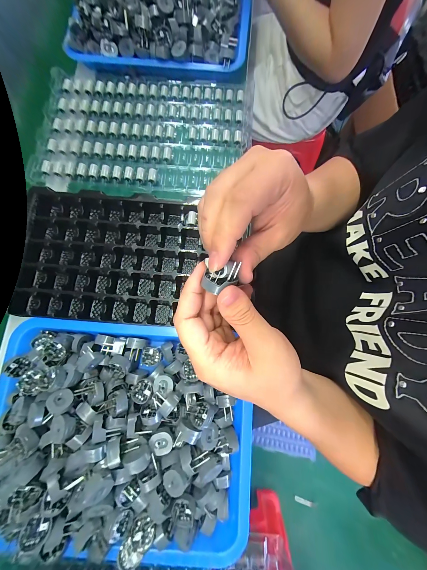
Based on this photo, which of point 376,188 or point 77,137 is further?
point 77,137

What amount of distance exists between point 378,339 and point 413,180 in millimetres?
164

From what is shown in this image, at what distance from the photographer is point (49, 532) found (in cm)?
21.5

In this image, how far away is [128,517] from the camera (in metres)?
0.232

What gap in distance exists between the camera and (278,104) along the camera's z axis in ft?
1.858

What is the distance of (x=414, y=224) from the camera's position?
0.194 m

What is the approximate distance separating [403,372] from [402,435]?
6.0cm

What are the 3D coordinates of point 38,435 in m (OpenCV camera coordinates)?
(-0.202, 0.174, 0.235)

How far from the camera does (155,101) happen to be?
0.356 meters

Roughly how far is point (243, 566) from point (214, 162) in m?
0.549

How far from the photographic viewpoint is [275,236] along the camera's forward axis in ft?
0.550

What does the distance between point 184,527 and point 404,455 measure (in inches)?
9.70

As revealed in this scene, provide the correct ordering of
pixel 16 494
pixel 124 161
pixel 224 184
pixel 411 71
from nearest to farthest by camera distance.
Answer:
pixel 224 184
pixel 16 494
pixel 124 161
pixel 411 71

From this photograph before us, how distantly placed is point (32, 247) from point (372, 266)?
0.475 m

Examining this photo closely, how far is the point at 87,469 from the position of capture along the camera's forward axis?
227 millimetres

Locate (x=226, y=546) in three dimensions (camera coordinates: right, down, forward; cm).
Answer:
(1.5, 30.5, 23.7)

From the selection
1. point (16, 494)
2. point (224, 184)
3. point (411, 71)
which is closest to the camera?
point (224, 184)

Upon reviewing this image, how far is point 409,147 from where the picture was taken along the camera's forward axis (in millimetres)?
214

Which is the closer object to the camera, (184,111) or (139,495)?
(139,495)

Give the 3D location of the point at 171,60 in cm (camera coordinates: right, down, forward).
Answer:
(-7.3, -38.7, 35.0)

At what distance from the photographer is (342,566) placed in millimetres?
885

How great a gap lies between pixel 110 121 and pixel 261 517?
1.329 m
